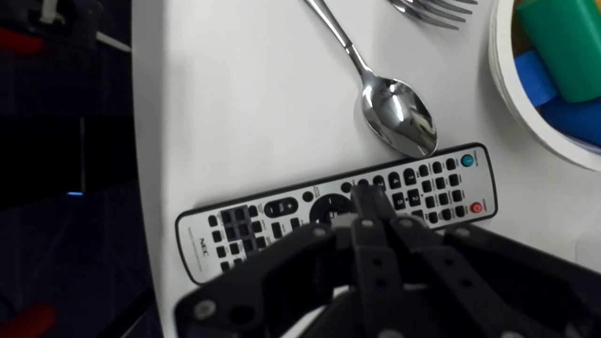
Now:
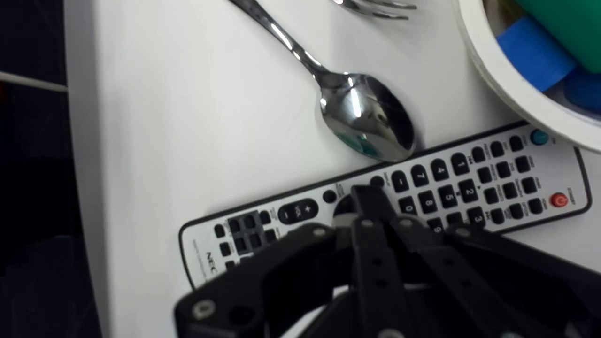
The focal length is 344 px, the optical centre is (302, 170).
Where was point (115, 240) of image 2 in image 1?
[173, 200]
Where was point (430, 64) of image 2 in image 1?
[462, 69]
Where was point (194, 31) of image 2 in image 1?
[263, 15]
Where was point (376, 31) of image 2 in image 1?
[423, 37]
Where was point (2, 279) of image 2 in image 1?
out of view
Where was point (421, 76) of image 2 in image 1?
[454, 78]
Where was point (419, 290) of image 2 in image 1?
on the gripper
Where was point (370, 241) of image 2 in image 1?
on the gripper
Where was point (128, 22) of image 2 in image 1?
out of view
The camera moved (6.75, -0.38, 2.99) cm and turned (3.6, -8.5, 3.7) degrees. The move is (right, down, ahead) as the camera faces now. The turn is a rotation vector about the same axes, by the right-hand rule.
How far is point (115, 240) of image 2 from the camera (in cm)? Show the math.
In image 1: (173, 200)
Lens distortion: small
With the camera's turn undone = (173, 200) rotated by (-3.6, 8.5, -3.7) degrees = (231, 227)
Parallax in x = 231 - 115 = 116 px
Pixels from centre = 231 - 302 = -71 px
Depth = (focal length * move right - pixels from centre * move ahead) / parallax = (344 * 6.75 - (-71) * 2.99) / 116 = (2322 - (-212.29)) / 116 = 2534.29 / 116 = 21.8 cm
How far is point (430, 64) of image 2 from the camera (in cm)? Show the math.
In image 1: (462, 69)
Lens distortion: small
With the camera's turn undone = (462, 69) rotated by (-3.6, 8.5, -3.7) degrees = (519, 72)
Parallax in x = 519 - 430 = 89 px
Pixels from centre = 519 - 302 = 217 px
Depth = (focal length * move right - pixels from centre * move ahead) / parallax = (344 * 6.75 - 217 * 2.99) / 89 = (2322 - 648.83) / 89 = 1673.17 / 89 = 18.8 cm
